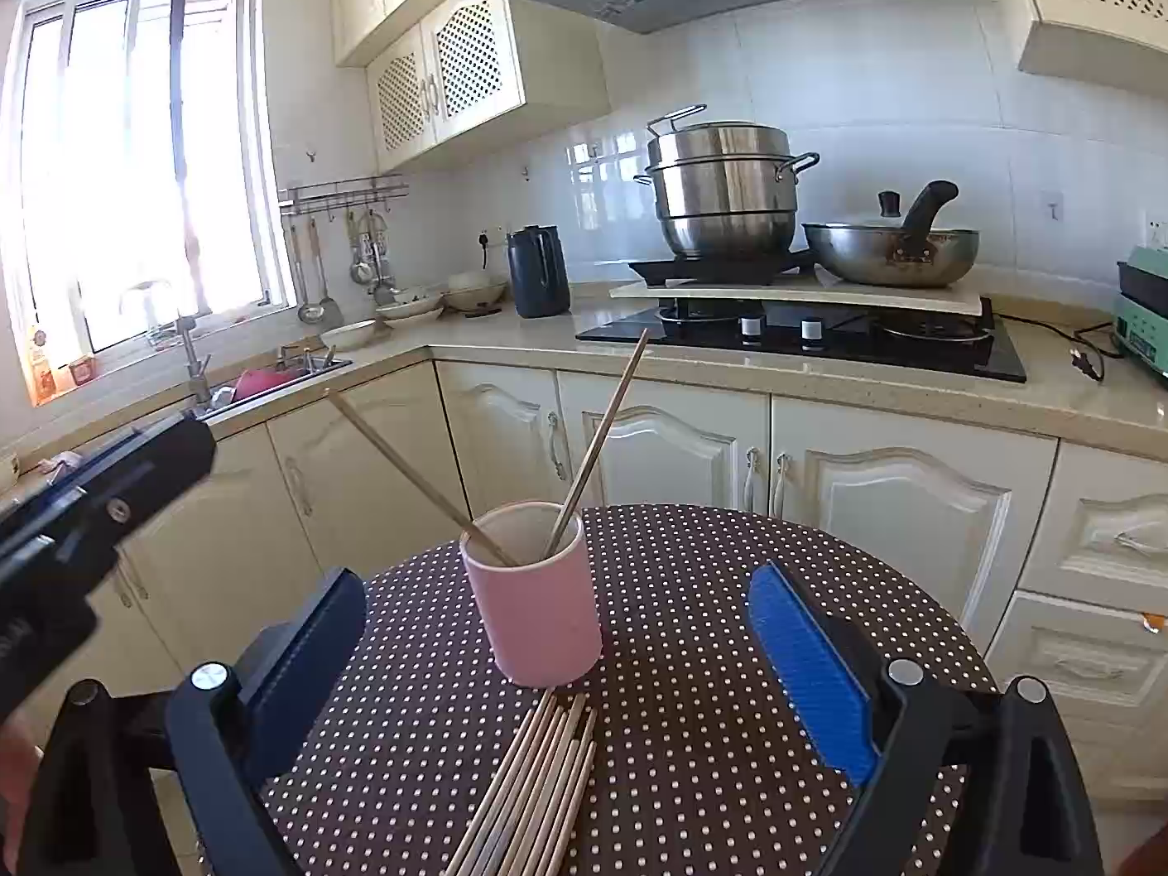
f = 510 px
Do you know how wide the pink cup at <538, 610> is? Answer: 7.5 centimetres
